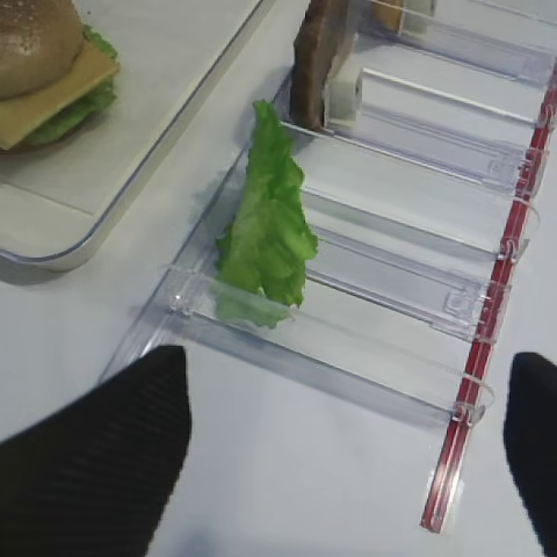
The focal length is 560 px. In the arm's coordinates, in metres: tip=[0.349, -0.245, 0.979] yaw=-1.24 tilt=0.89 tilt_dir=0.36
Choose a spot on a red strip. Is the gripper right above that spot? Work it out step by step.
Red strip: at (457, 435)
Spot straight below the gripper: (360, 490)
Gap right in the picture ~ 0.051 m
Gap up in the picture ~ 0.027 m
Picture right, in the arm's axes = (cos(yaw), sin(yaw)) = (cos(-1.24), sin(-1.24)) = (0.325, -0.946)
Picture up, in the arm's axes = (-sin(yaw), cos(yaw)) = (0.946, 0.325)
Move = gap right * picture right + gap up * picture up = 0.051 * (0.325, -0.946) + 0.027 * (0.946, 0.325) = (0.042, -0.039) m
Goal = tip + move = (0.349, -0.245) + (0.042, -0.039) = (0.391, -0.284) m
Length of the move = sqrt(0.042**2 + (-0.039)**2) = 0.057 m
Lined up (within 0.02 m)? 0.057 >= 0.02, so no
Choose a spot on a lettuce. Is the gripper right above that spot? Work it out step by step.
Lettuce: at (266, 248)
Spot straight below the gripper: (360, 490)
Gap right in the picture ~ -0.045 m
Gap up in the picture ~ 0.102 m
Picture right, in the arm's axes = (cos(yaw), sin(yaw)) = (cos(-1.24), sin(-1.24)) = (0.325, -0.946)
Picture up, in the arm's axes = (-sin(yaw), cos(yaw)) = (0.946, 0.325)
Move = gap right * picture right + gap up * picture up = -0.045 * (0.325, -0.946) + 0.102 * (0.946, 0.325) = (0.082, 0.076) m
Goal = tip + move = (0.349, -0.245) + (0.082, 0.076) = (0.431, -0.169) m
Length of the move = sqrt(0.082**2 + 0.076**2) = 0.112 m
Lined up (within 0.02 m)? 0.112 >= 0.02, so no
